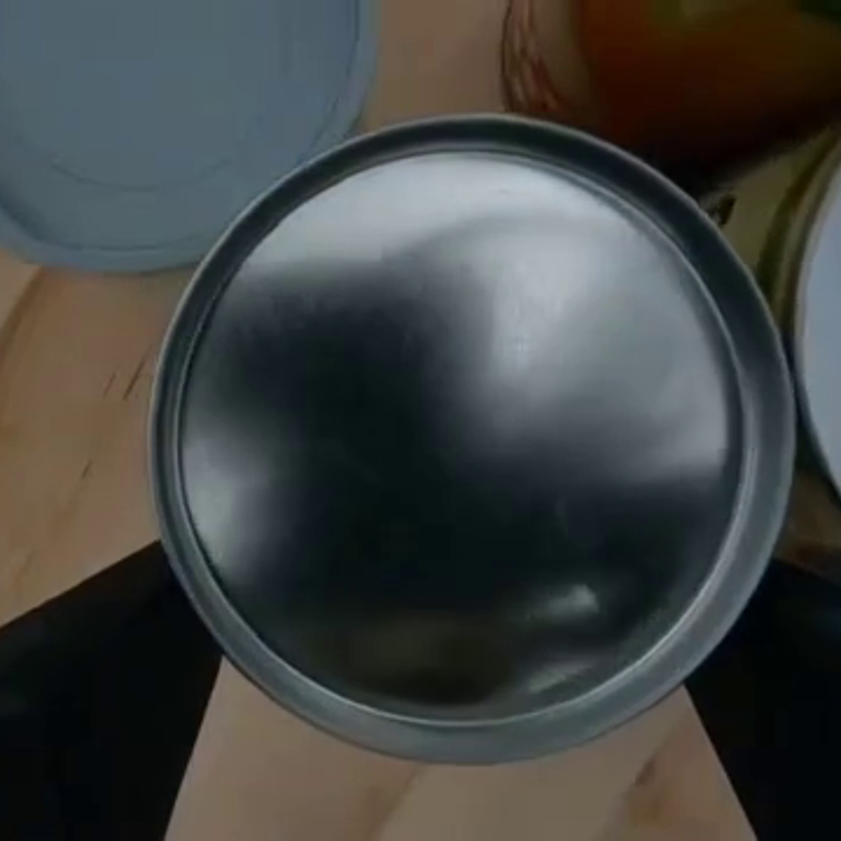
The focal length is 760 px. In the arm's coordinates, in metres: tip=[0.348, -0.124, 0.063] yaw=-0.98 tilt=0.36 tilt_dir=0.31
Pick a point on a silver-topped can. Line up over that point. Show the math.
Silver-topped can: pixel (473, 433)
Going straight down, the gripper lands at: (455, 559)
Gap right in the picture ≈ -0.003 m
Gap up in the picture ≈ 0.019 m
Picture right, in the arm's axes = (cos(yaw), sin(yaw)) = (cos(-0.98), sin(-0.98)) = (0.557, -0.830)
Picture up, in the arm's axes = (-sin(yaw), cos(yaw)) = (0.830, 0.557)
Move = gap right × picture right + gap up × picture up = -0.003 × (0.557, -0.830) + 0.019 × (0.830, 0.557) = (0.014, 0.013) m
Target = tip + move = (0.348, -0.124) + (0.014, 0.013) = (0.362, -0.111) m
Length of the move = √(0.014² + 0.013²) = 0.019 m
Lined up already (within 0.02 m)? 0.019 < 0.02, so yes
